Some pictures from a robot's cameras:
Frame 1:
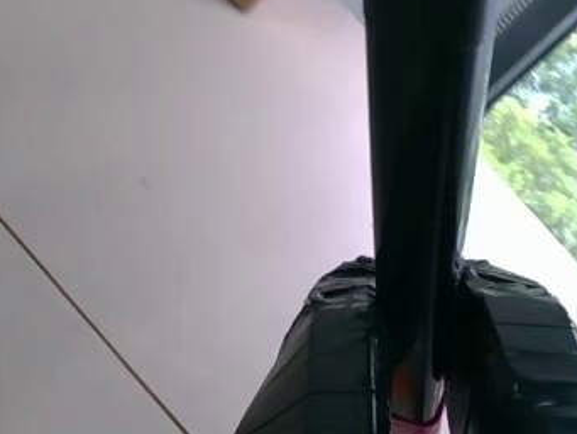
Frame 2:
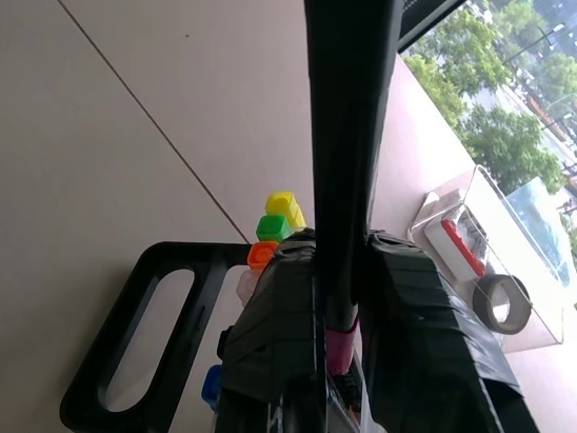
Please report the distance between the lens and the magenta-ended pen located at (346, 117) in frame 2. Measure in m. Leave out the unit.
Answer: 0.059
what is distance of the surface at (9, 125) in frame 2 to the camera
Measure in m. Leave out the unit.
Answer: 0.179
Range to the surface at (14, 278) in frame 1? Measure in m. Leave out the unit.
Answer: 0.235
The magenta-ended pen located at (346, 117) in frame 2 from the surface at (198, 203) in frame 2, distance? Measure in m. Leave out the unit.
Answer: 0.180
